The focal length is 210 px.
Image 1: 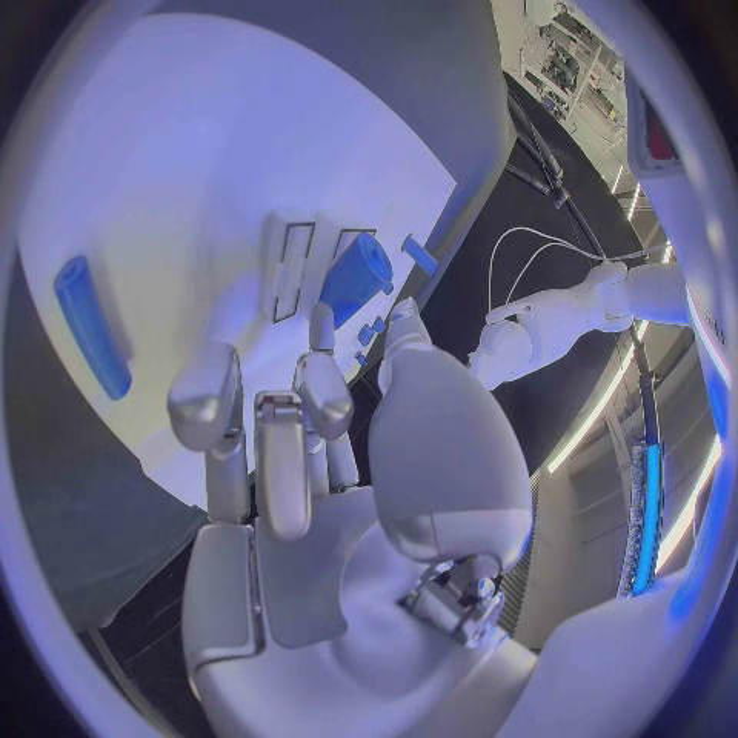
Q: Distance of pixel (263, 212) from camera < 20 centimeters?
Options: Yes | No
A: Yes
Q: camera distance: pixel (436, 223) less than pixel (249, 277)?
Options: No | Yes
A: No
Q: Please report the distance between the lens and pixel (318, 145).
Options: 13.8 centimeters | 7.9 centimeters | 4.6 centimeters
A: 7.9 centimeters
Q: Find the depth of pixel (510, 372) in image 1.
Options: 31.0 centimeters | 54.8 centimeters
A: 31.0 centimeters
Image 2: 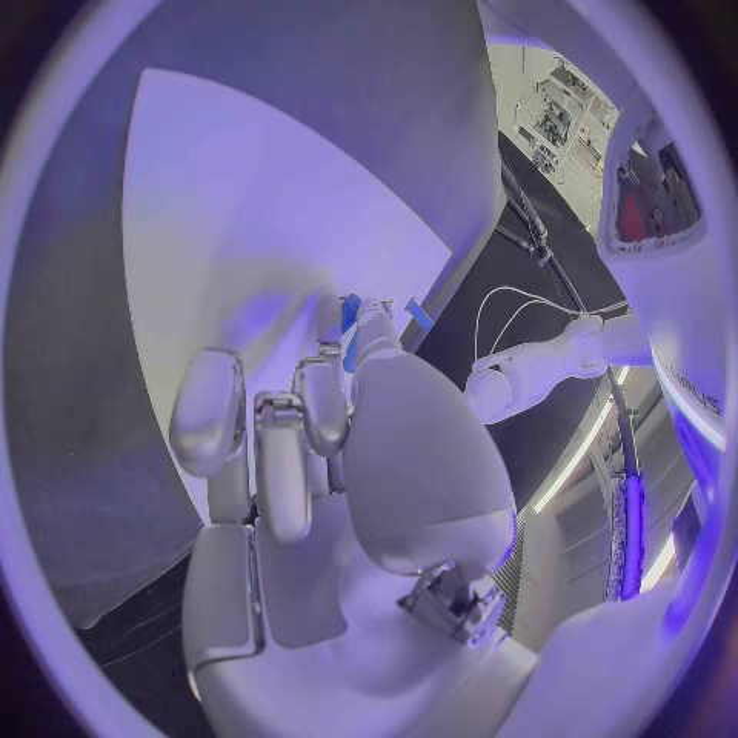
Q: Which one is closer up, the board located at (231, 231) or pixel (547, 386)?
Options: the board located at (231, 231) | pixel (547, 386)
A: the board located at (231, 231)
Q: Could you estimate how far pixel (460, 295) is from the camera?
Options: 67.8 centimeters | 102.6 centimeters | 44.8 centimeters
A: 67.8 centimeters
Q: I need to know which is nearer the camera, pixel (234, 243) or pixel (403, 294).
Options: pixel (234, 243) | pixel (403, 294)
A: pixel (234, 243)
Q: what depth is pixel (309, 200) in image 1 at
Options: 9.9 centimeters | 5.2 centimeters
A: 9.9 centimeters
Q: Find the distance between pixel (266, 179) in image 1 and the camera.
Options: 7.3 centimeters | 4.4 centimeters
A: 7.3 centimeters
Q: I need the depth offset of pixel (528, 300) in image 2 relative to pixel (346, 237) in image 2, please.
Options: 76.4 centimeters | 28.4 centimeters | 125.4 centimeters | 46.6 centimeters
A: 46.6 centimeters
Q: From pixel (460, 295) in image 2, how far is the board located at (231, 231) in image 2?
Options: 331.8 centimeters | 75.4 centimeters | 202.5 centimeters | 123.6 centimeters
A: 75.4 centimeters
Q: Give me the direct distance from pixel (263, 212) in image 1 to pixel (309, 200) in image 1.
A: 2.8 centimeters
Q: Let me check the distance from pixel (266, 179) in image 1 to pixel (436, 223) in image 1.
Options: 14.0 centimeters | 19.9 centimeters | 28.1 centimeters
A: 28.1 centimeters
